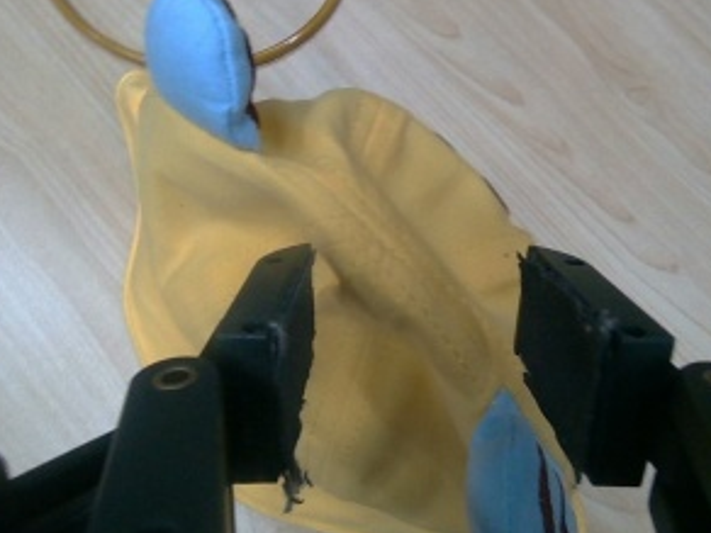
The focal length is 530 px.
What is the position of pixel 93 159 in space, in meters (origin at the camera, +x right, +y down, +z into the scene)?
(-0.122, -0.050, 0.248)

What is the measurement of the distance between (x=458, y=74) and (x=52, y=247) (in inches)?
8.44

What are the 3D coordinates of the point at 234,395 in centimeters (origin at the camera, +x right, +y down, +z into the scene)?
(-1.6, 1.8, 7.3)

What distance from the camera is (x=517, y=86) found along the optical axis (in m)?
0.278

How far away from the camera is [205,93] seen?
0.108 metres

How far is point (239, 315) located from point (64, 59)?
244 mm

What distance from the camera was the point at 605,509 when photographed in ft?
0.786

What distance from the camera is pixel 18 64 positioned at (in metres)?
0.253

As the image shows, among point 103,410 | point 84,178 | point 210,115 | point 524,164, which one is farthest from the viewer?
point 524,164

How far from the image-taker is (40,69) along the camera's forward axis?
25.4 centimetres

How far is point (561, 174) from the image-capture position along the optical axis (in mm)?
270

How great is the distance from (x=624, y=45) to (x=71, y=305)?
0.314 metres

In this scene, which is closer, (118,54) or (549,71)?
(118,54)

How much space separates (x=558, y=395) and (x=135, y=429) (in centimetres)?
6.2

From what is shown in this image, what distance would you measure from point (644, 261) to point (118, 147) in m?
0.264

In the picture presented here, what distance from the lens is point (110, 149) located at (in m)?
0.250

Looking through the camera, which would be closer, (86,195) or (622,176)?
(86,195)

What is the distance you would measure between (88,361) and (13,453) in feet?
0.149

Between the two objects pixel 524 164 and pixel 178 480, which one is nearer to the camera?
pixel 178 480

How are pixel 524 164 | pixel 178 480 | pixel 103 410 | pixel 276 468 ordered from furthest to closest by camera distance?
1. pixel 524 164
2. pixel 103 410
3. pixel 276 468
4. pixel 178 480

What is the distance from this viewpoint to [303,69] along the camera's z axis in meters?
0.268

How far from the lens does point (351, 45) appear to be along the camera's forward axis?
273mm

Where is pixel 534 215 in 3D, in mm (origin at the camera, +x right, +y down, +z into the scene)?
(90, -26, 264)
